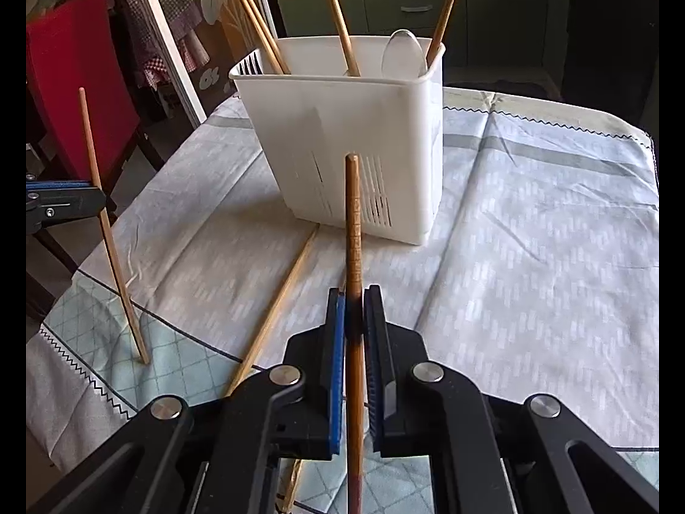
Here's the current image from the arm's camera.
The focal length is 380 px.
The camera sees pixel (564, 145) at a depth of 35.0 cm.
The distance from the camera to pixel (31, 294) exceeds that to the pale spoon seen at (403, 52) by 101.3 cm.
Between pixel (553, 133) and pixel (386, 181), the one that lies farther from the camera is pixel (553, 133).
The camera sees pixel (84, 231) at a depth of 155.6 cm.
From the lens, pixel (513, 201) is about 32.0 cm away.
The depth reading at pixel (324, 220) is 34.1 cm.
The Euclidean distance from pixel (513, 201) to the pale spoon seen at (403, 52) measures 19.5 cm.
